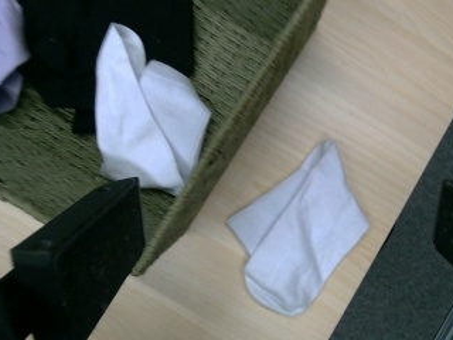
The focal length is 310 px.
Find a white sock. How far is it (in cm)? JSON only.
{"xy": [302, 225], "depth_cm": 30.9}
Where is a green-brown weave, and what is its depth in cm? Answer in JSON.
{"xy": [31, 162], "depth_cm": 25.2}
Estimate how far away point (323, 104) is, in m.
0.313
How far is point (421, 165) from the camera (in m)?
0.316
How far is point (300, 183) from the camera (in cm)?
31.0
